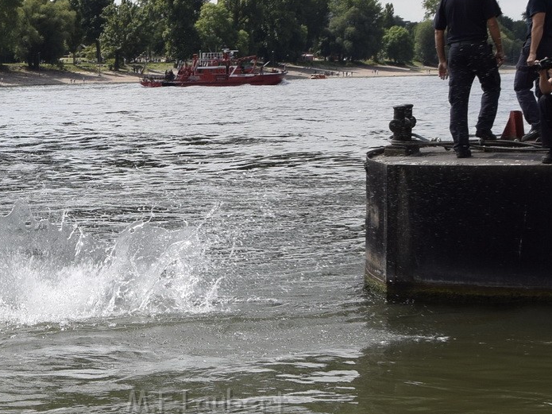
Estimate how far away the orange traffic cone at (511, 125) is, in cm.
1231.2
